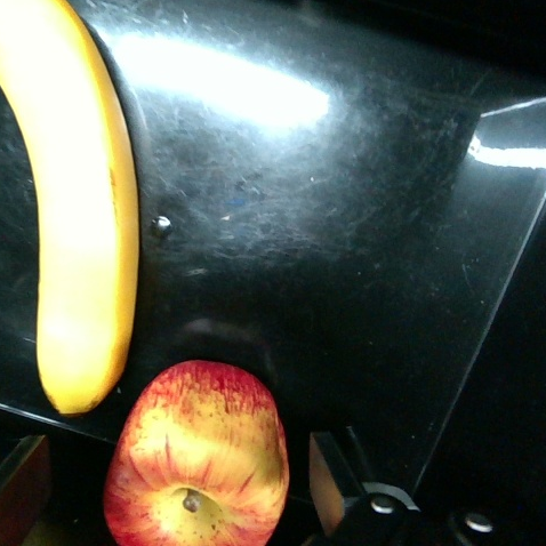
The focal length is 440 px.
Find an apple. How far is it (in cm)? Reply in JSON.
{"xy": [198, 472], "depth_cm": 14.3}
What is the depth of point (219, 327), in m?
0.20
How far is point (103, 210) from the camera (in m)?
0.16
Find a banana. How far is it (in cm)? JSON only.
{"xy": [32, 42], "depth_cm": 14.7}
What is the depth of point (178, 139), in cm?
18.5
